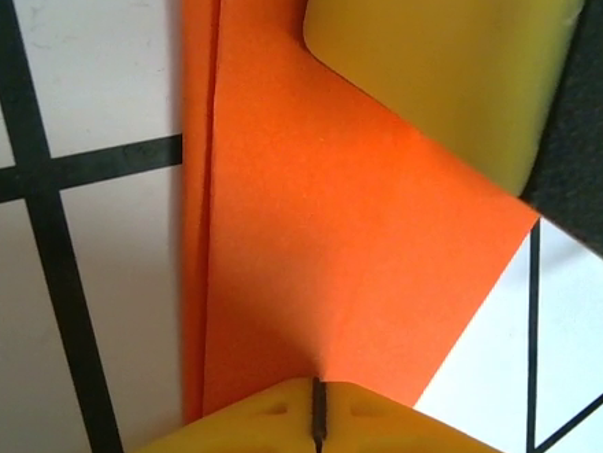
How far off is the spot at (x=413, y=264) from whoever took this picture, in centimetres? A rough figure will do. Around 10 centimetres.
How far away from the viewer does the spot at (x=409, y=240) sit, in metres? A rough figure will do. It's 0.10 metres away.
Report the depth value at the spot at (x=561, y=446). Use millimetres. About 155 millimetres from the camera.
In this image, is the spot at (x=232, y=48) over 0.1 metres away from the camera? No
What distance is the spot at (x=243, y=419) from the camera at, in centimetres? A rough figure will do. I'd estimate 8 centimetres.
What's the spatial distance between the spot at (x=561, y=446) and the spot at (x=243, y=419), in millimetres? approx 120 millimetres
